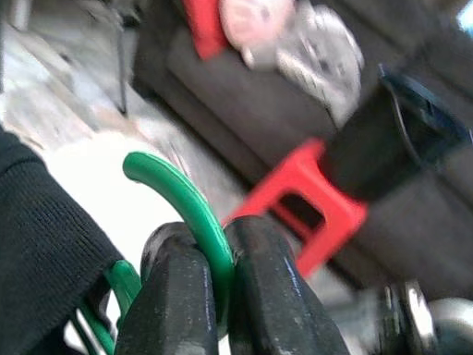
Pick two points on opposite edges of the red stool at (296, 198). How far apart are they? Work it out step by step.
Real size ≈ 28.9 cm
Endpoints: (270, 172), (342, 244)
Apparent size = √((342 - 270)² + (244 - 172)²) = 102 px
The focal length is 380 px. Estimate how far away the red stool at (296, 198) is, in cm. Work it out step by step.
Depth = focal length · real size / apparent size = 380 · 28.9 / 102 = 107.7 cm
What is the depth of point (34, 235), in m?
0.110
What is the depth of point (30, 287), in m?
0.108
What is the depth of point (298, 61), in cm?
132.1
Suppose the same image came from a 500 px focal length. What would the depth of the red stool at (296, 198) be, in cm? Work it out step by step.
Depth = focal length · real size / apparent size = 500 · 28.9 / 102 = 141.7 cm
